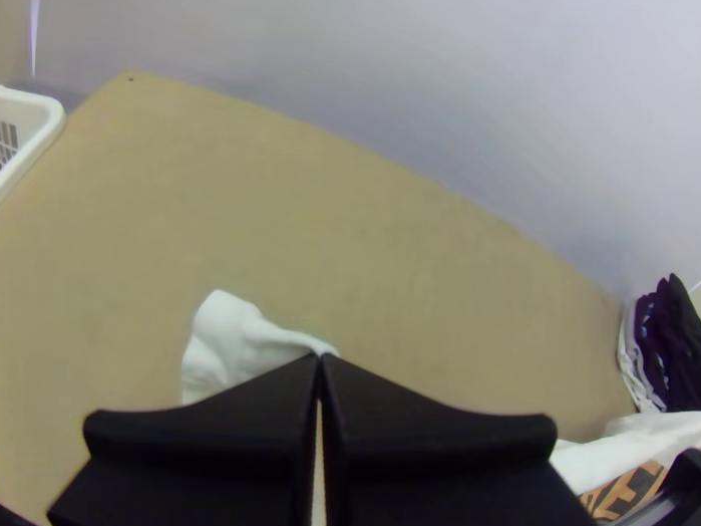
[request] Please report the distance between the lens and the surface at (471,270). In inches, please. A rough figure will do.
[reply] 16 inches or so.
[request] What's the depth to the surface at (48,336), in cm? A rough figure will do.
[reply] Around 16 centimetres.
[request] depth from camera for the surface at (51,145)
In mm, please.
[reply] It's about 233 millimetres away.
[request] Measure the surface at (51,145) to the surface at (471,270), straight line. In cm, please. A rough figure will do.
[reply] It's about 48 centimetres.
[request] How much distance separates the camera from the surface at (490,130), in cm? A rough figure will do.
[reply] It's about 52 centimetres away.
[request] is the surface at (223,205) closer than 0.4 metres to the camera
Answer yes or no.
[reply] yes
